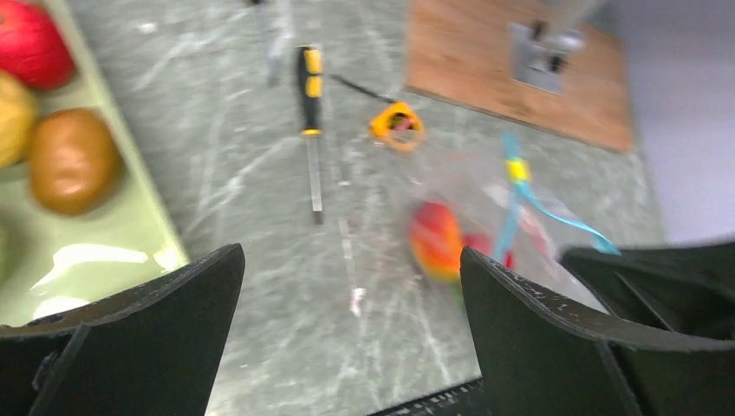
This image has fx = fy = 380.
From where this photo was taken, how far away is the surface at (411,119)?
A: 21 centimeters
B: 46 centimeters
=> B
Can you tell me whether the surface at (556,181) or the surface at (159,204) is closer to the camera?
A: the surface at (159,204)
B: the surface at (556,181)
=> A
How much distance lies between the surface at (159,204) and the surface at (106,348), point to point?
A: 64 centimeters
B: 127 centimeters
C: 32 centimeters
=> C
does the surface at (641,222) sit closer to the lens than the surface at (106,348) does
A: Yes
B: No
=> B
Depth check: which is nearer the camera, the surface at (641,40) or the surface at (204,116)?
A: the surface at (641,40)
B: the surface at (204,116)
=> B
